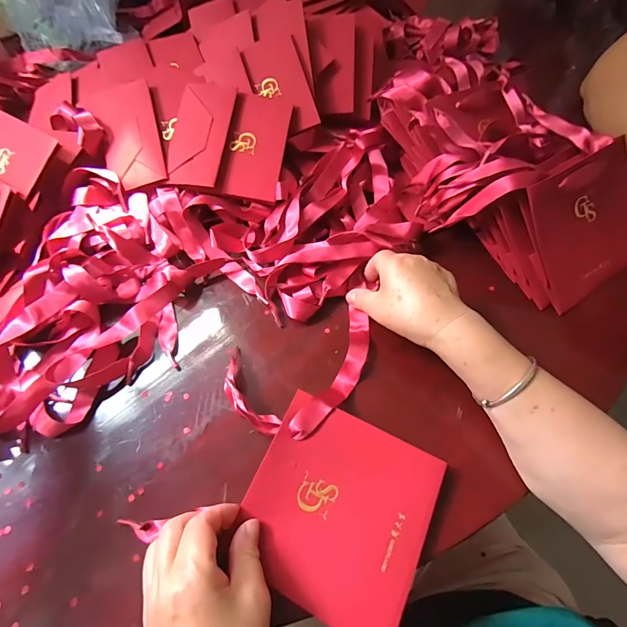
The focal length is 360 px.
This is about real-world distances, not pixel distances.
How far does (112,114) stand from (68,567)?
49.0 cm

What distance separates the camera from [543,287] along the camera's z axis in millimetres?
375

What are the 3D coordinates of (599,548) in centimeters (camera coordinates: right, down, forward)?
(21.7, 17.8, 27.0)

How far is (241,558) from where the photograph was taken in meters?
0.248

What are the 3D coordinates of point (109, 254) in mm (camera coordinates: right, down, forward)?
(-233, -67, 409)

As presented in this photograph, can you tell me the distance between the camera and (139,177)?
43.1cm

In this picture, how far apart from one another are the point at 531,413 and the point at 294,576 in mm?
216

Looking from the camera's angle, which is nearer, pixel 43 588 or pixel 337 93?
pixel 43 588

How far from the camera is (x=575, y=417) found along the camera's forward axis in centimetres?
26.1

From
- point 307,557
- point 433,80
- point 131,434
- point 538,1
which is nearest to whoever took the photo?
point 307,557

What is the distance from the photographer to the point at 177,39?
548 mm

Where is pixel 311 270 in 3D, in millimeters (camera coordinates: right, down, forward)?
(-3, -47, 389)

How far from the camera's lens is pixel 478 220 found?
1.316 feet

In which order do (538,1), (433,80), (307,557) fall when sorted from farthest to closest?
1. (538,1)
2. (433,80)
3. (307,557)

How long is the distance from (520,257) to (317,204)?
231 millimetres

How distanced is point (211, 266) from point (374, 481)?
0.914ft

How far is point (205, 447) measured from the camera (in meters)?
0.322

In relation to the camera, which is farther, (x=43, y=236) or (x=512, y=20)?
(x=512, y=20)

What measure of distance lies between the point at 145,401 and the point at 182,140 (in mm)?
319

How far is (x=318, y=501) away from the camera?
28.8cm

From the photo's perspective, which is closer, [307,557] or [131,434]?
[307,557]

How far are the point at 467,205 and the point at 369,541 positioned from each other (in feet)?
1.100

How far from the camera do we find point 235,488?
30.4 cm
